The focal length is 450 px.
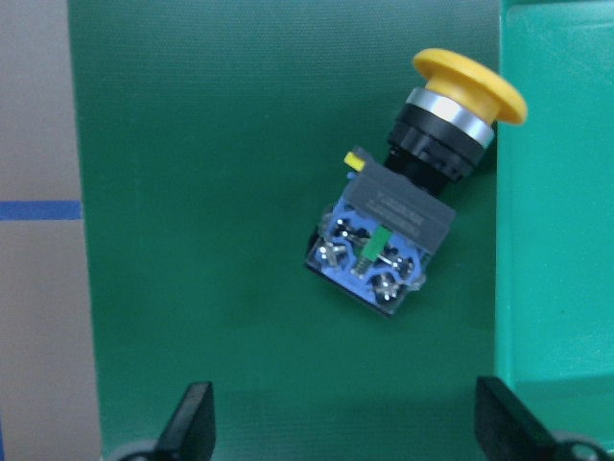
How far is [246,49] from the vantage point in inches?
6.03

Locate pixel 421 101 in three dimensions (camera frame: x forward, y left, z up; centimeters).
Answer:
(13.1, -3.3, 3.8)

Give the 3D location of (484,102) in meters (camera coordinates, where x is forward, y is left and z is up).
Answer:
(0.130, -0.051, 0.037)

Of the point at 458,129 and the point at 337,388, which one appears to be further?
the point at 337,388

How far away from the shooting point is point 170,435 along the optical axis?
114mm

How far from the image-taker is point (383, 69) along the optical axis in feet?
0.509

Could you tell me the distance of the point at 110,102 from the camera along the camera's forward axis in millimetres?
153

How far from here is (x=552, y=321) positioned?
239mm

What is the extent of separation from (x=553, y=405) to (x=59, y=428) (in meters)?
0.266

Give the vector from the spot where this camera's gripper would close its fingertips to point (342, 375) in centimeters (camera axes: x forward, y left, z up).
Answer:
(0.6, -0.1, 0.4)

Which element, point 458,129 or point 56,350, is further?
point 56,350

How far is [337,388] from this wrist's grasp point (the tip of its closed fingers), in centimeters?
0.6

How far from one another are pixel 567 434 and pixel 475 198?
148mm

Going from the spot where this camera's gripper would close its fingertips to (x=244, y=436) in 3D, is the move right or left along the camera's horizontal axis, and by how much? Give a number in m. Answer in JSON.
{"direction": "left", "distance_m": 0.036}

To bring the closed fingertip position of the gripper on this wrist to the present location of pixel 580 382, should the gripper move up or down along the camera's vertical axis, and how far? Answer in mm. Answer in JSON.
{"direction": "down", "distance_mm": 26}

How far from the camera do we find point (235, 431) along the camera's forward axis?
167mm

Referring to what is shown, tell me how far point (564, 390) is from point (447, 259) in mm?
142

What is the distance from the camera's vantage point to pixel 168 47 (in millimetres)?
152

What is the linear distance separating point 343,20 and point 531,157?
0.433 ft

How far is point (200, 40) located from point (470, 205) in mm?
111

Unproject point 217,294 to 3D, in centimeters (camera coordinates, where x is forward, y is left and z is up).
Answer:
(16.1, 3.3, -2.3)

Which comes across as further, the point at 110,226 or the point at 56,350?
the point at 56,350

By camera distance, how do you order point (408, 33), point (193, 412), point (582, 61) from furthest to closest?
point (582, 61), point (408, 33), point (193, 412)

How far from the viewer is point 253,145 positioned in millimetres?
156

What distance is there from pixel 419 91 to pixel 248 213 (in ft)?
0.229

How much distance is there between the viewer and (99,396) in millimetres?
163

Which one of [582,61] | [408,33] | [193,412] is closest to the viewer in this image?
[193,412]
